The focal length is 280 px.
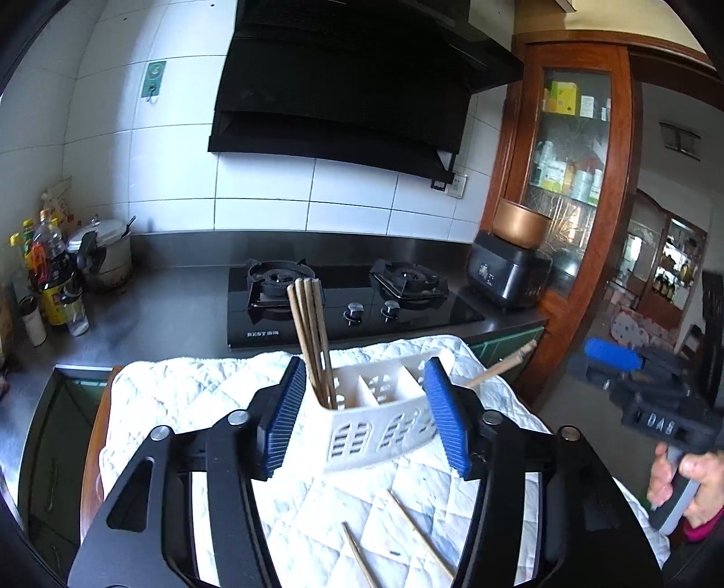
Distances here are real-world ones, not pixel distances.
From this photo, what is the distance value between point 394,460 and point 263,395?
33.1cm

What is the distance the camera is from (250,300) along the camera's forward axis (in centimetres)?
65.8

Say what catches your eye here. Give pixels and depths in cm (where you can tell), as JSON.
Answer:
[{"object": "white slotted plastic utensil caddy", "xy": [385, 407], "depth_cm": 26.1}, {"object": "white quilted cloth", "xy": [190, 398], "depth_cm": 35.4}, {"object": "black glass gas hob", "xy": [353, 299]}]

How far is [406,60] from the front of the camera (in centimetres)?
69.3

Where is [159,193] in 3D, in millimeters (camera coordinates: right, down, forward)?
(-667, -322, 684)

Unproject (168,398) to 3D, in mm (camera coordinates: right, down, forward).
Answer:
(-312, 168, 337)

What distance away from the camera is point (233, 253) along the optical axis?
866 mm

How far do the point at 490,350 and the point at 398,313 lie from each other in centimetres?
34.2

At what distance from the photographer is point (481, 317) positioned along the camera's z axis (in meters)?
0.852

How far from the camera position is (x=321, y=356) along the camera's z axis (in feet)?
0.895

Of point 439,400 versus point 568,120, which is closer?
point 439,400

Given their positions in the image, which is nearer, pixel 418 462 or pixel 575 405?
pixel 418 462

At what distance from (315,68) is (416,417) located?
2.957ft

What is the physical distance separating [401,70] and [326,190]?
0.512 meters

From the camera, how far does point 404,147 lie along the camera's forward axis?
2.950 ft

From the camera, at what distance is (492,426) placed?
71 mm

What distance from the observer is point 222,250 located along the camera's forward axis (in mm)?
844

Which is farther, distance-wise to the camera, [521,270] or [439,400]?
[521,270]
